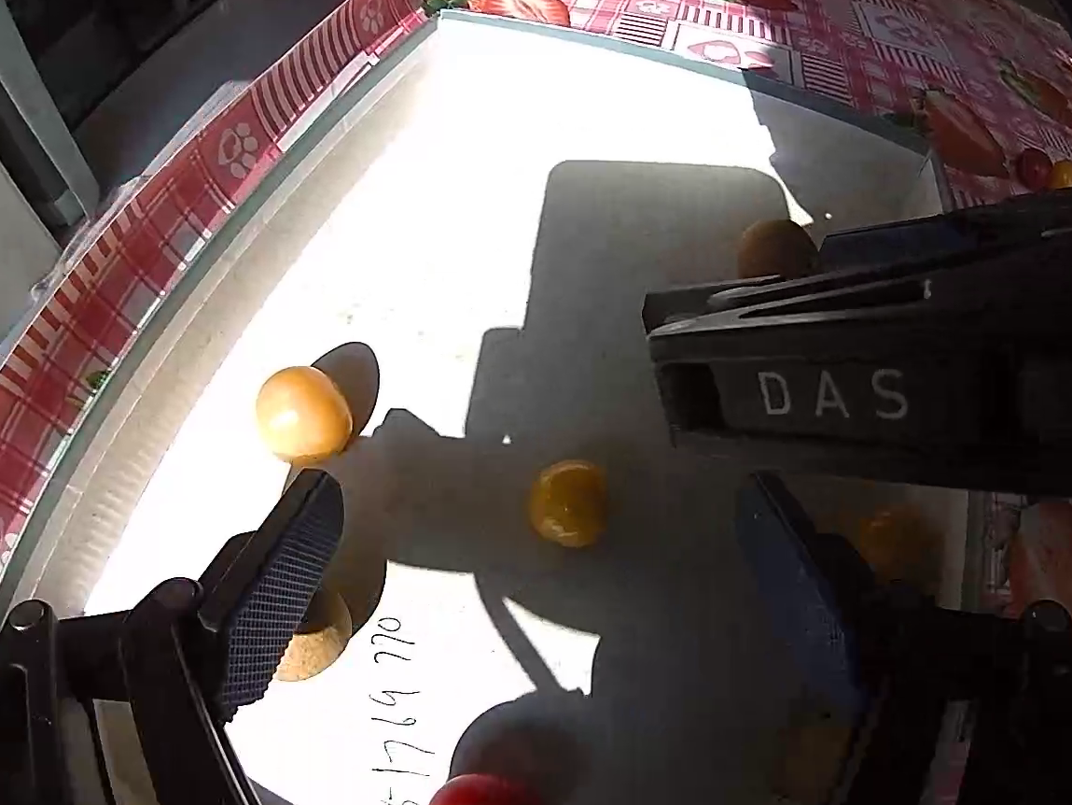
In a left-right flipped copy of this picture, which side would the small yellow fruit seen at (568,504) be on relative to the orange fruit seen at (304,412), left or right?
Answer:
left
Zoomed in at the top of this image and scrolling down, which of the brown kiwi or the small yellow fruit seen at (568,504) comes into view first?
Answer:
the brown kiwi
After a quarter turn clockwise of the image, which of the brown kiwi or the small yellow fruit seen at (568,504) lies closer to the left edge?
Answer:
the small yellow fruit
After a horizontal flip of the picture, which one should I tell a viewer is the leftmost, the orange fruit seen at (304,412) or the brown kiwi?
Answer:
the brown kiwi
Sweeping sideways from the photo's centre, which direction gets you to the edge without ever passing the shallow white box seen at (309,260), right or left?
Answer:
right
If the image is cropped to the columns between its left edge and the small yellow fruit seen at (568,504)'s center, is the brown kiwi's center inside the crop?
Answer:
no
